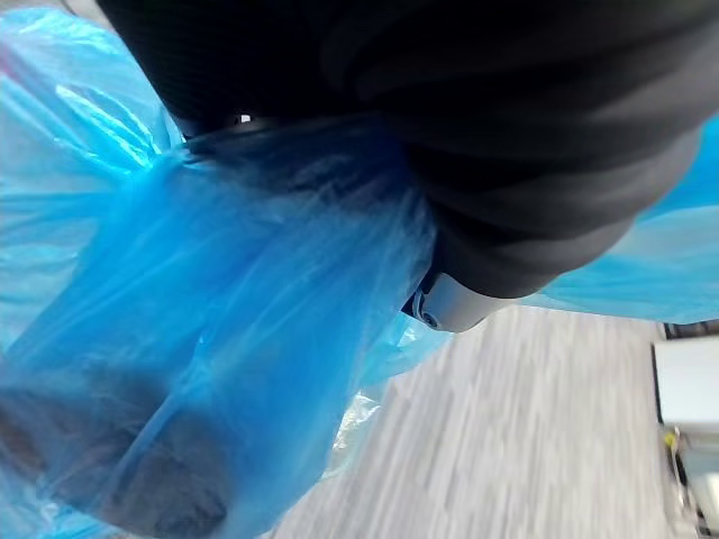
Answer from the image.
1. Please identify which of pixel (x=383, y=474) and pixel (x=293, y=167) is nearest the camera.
pixel (x=293, y=167)
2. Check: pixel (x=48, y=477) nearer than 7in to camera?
yes
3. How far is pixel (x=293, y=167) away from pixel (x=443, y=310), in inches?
2.1
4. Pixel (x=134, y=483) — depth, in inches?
3.8
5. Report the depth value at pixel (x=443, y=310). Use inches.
3.7
